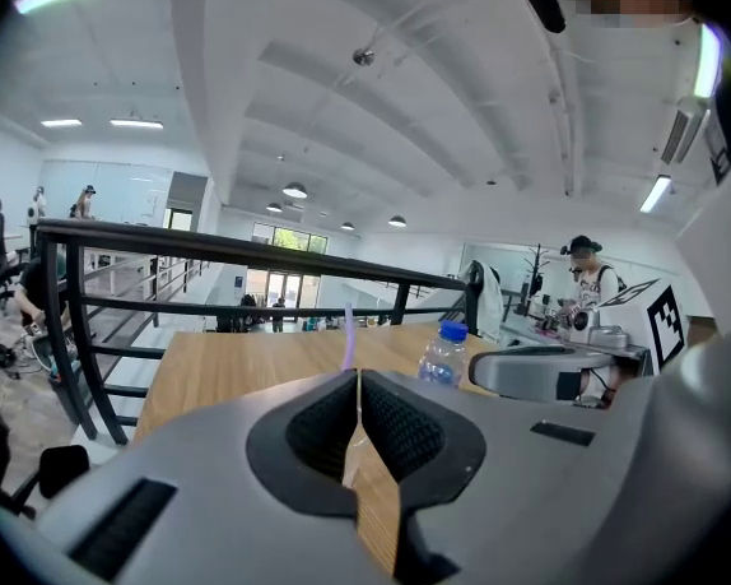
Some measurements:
<question>Which object lies further away from the lens, the surface at (442, 171) or the surface at (368, 349)?</question>
<answer>The surface at (442, 171), by depth.</answer>
<question>camera to the surface at (403, 121) distance pls
Measure in centimeters.</question>
<answer>Roughly 295 centimetres from the viewpoint.</answer>
<question>Depth ordering question: the surface at (488, 203) in front of the surface at (254, 261) relative to the camera?</question>
<answer>No</answer>
<question>distance camera the surface at (296, 157)
Measure in centimeters.</question>
<answer>Maybe 435 centimetres.</answer>
<question>What is the distance between the camera and the surface at (508, 144)? Measure in centimeters.</question>
<answer>Looks like 270 centimetres.</answer>
<question>How far off is the surface at (442, 171) from the surface at (508, 144)? Measure in centimeters.</question>
<answer>That's roughly 201 centimetres.</answer>
